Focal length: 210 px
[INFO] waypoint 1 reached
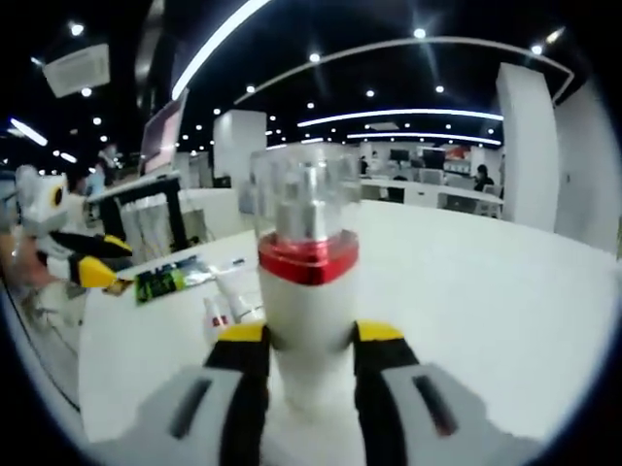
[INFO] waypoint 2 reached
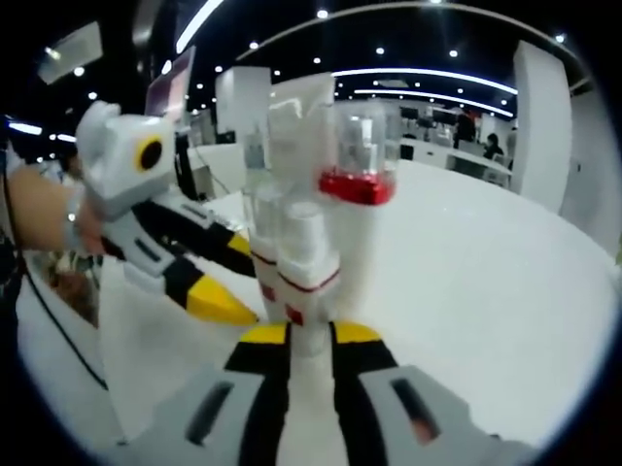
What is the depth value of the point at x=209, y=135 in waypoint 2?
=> 12.2 ft
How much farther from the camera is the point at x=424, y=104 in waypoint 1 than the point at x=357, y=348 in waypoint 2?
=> 10.7 ft
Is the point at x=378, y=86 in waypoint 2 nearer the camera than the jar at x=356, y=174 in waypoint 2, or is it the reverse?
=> the jar at x=356, y=174 in waypoint 2
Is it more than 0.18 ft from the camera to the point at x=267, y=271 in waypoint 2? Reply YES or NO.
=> YES
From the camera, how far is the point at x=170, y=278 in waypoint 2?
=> 0.3 ft
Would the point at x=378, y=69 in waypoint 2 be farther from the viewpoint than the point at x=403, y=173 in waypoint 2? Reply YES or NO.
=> YES
